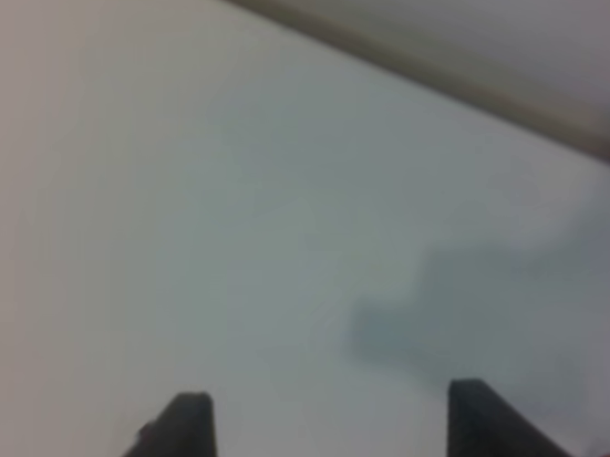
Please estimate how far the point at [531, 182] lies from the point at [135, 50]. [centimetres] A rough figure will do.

They're about 20 cm apart.

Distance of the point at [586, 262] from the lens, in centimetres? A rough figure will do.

Roughly 31 cm.

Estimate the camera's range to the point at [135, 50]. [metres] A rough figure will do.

About 0.34 m from the camera.

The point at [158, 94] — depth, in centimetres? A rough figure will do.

Roughly 33 cm.

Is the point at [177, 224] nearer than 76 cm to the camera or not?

Yes

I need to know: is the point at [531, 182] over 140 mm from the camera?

Yes

